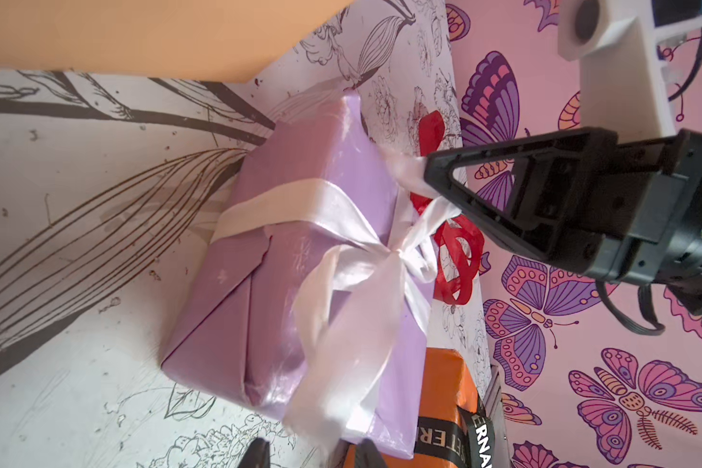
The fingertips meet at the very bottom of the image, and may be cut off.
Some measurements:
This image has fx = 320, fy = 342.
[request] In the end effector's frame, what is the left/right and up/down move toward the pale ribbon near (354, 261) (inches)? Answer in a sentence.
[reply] To center the pale ribbon near (354, 261) on the tool axis, the gripper moves 0.6 in right and 1.3 in up.
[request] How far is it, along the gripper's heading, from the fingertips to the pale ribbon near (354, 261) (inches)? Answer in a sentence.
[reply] The remaining forward travel before the fingers are even with the pale ribbon near (354, 261) is 2.4 in.
